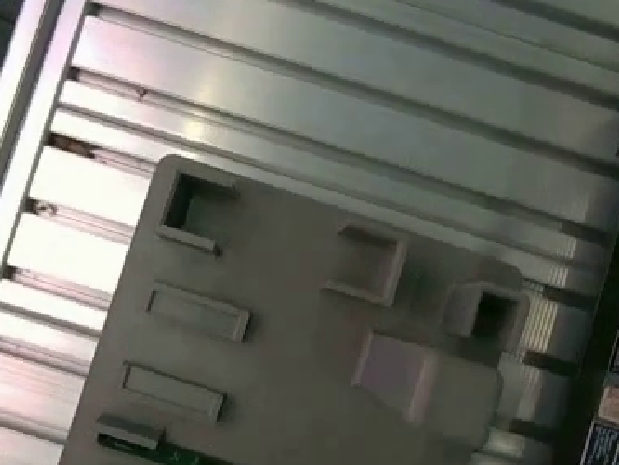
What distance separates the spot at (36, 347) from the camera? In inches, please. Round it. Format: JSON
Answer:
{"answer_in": 14}
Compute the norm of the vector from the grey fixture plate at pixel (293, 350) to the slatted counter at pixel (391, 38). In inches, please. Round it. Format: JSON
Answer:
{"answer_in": 7}
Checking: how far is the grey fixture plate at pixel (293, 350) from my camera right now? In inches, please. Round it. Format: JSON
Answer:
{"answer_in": 14}
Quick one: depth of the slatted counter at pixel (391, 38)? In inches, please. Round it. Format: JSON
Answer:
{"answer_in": 15}
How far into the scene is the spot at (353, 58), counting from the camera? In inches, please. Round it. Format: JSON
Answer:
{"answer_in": 15}
